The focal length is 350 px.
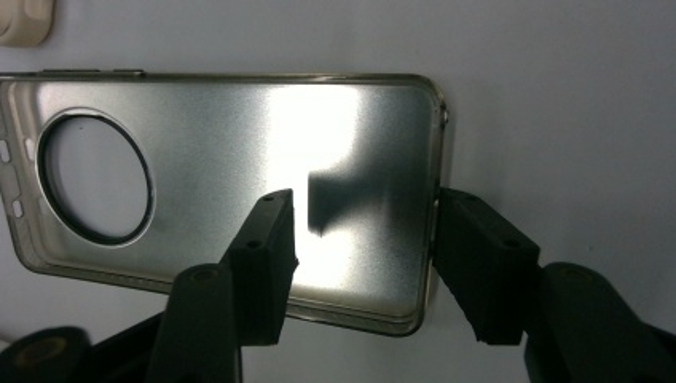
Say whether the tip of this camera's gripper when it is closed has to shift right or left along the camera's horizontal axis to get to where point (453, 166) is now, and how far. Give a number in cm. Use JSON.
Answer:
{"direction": "right", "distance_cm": 2.5}

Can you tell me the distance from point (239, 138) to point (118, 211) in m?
0.07

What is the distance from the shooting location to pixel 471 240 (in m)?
0.08

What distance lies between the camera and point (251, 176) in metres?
0.12

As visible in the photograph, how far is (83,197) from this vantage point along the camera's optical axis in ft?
0.48

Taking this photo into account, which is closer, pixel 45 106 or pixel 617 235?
pixel 617 235

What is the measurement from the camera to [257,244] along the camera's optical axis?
70 mm

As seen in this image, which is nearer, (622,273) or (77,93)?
(622,273)

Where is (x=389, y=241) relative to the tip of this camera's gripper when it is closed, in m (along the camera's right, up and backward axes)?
(0.008, -0.009, 0.000)

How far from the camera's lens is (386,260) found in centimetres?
11.6

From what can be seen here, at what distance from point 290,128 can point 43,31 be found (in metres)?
0.10

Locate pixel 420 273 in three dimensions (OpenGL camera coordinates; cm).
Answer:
(2.7, -2.7, -11.3)

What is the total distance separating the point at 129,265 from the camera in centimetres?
14.9

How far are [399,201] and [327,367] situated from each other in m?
0.07

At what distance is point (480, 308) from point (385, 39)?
7.5 cm

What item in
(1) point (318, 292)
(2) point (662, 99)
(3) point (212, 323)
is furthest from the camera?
(1) point (318, 292)

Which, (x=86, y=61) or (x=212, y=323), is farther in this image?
(x=86, y=61)

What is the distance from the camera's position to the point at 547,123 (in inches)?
3.66

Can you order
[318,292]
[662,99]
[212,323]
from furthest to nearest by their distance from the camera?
[318,292] > [662,99] > [212,323]

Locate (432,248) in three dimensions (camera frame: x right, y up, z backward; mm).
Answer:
(29, -17, -104)

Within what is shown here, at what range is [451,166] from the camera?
102 millimetres

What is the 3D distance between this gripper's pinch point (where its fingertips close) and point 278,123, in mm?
42

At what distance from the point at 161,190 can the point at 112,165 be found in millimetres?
24

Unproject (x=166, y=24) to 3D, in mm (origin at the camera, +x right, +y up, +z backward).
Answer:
(-57, 56, -116)

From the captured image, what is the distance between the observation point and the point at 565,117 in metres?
0.09

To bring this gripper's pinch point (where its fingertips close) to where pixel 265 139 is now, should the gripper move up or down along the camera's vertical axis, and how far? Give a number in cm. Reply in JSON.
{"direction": "up", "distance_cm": 2.5}

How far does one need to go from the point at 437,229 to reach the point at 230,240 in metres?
0.08
